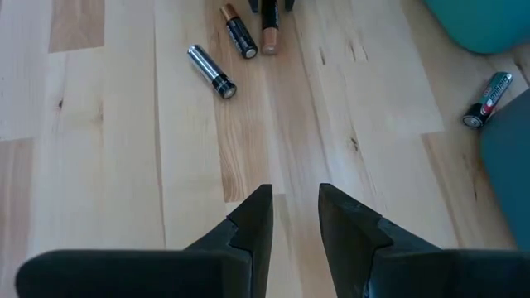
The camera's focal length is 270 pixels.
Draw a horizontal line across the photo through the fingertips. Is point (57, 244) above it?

no

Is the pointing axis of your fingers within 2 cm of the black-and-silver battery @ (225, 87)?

no

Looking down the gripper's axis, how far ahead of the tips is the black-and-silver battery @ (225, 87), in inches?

4 in

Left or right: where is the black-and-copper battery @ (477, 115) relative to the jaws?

right

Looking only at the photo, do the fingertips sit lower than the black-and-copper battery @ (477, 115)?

yes

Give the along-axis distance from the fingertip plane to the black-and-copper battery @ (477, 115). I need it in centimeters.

10 cm

